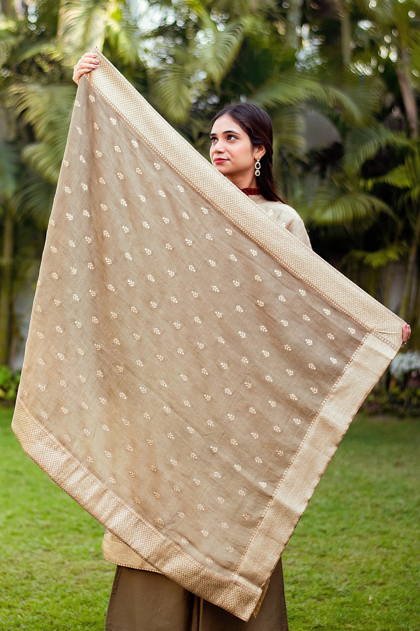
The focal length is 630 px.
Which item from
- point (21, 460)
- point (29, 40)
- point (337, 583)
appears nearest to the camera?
point (337, 583)

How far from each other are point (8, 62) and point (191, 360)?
6358 mm

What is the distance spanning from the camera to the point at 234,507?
174 cm

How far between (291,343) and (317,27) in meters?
7.16

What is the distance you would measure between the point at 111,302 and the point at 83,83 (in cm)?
63

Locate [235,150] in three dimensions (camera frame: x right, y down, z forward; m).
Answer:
(0.08, -0.51, 1.98)

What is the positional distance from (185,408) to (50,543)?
204 cm

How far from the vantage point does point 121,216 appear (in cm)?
179

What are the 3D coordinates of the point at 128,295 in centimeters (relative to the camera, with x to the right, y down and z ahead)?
(-23, -6, 177)

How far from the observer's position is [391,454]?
17.4 ft

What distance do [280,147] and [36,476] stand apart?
4517 millimetres

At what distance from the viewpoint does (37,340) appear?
1.75 metres

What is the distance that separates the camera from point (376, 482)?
4.55m

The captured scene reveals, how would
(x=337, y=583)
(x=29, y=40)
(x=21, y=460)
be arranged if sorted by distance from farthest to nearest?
(x=29, y=40)
(x=21, y=460)
(x=337, y=583)

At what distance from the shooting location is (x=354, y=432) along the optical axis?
6.16 m

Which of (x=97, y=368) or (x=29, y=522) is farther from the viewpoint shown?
(x=29, y=522)

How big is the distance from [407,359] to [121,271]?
5.43 m

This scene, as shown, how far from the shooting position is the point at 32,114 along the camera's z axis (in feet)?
20.2

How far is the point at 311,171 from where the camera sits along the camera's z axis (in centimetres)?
757

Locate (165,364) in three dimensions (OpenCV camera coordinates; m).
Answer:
(-0.12, 0.14, 1.76)

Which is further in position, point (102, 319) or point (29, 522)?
point (29, 522)

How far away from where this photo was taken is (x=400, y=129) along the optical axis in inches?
296
